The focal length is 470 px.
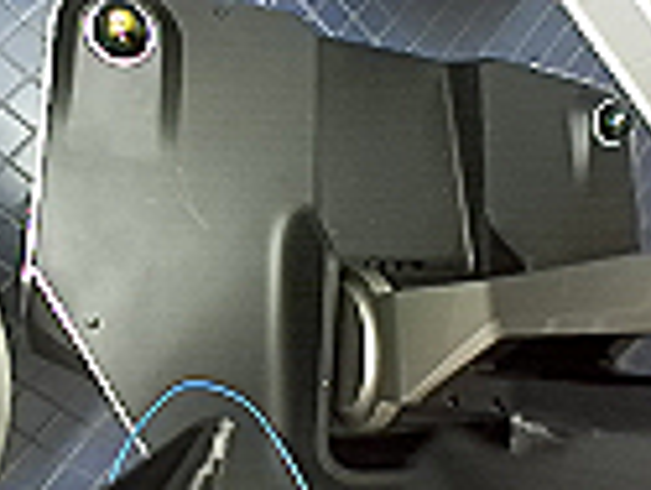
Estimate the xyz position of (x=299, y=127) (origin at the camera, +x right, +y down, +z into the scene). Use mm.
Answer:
(-25, -106, 425)

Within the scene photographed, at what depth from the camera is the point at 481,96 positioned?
1.697 feet

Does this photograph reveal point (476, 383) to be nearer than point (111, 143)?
Yes

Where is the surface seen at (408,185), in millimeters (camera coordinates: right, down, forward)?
(86, -63, 500)

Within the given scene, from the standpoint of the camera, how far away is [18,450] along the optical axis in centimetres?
56.6

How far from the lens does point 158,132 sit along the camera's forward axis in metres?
0.371

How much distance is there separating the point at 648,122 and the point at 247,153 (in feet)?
3.233

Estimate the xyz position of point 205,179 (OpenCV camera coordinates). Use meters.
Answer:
(-0.100, -0.054, 0.382)

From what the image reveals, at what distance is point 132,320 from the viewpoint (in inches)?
13.64

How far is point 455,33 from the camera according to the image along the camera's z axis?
2.762 ft

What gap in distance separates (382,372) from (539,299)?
4.78 inches

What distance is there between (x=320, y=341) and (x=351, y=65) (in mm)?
310

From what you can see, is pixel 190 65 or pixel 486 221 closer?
pixel 190 65

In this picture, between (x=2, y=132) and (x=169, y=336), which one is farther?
(x=2, y=132)

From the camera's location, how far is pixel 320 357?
0.364 meters

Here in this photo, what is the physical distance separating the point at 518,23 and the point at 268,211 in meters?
0.748

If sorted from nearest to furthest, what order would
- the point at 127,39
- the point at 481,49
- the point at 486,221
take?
the point at 127,39 → the point at 486,221 → the point at 481,49

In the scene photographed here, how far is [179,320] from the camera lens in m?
0.360

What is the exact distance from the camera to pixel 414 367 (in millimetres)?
297

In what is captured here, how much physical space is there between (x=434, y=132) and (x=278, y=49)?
0.199 m

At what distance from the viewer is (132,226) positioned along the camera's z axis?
1.168 ft

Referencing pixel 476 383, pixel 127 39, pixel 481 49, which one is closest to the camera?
pixel 476 383

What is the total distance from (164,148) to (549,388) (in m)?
0.315
